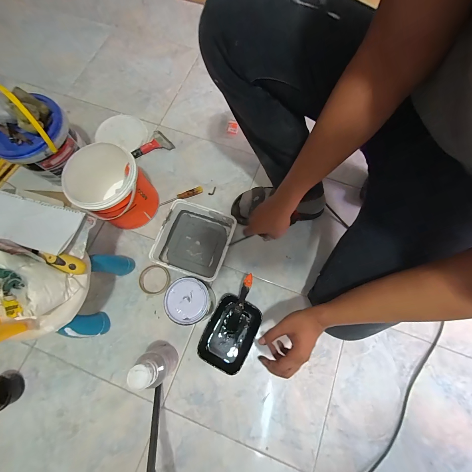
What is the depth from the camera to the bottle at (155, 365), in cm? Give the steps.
Opposite edges: (171, 345), (133, 390)
Actual span across the line of sight ≈ 13.8 cm
Apparent span = √((171 - 133)² + (390 - 345)²) = 59 px
Focal length ≈ 240 px
Depth = focal length × actual span / apparent span = 240 × 13.8 / 59 = 56.1 cm
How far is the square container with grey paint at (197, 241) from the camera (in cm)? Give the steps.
Opposite edges: (160, 227), (226, 252)
Actual span across the line of sight ≈ 20.6 cm
Apparent span = √((226 - 160)² + (252 - 227)²) = 71 px
Depth = focal length × actual span / apparent span = 240 × 20.6 / 71 = 69.6 cm
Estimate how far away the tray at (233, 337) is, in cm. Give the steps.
Opposite edges: (247, 301), (214, 367)
Actual span across the line of sight ≈ 19.6 cm
Apparent span = √((247 - 214)² + (367 - 301)²) = 74 px
Depth = focal length × actual span / apparent span = 240 × 19.6 / 74 = 63.6 cm
